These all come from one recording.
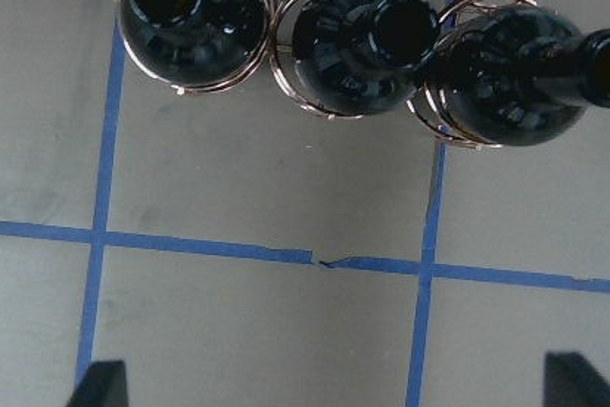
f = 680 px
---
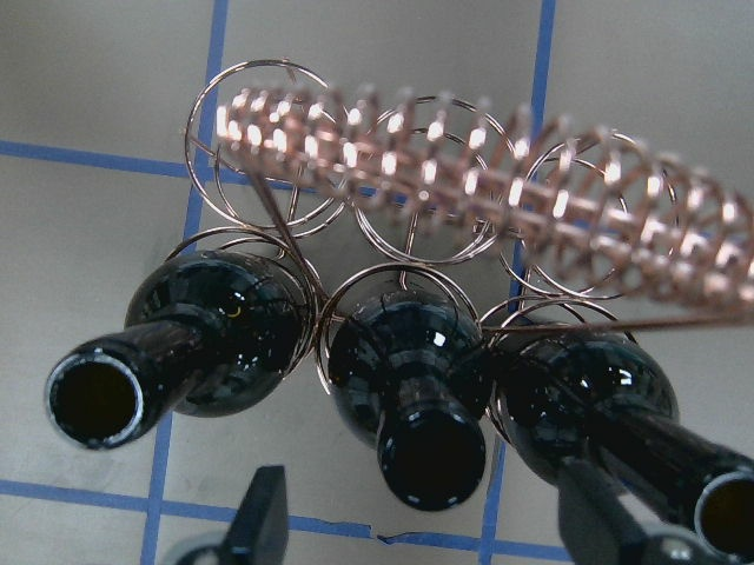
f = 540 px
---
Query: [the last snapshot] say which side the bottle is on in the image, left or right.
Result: left
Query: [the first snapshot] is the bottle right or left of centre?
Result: right
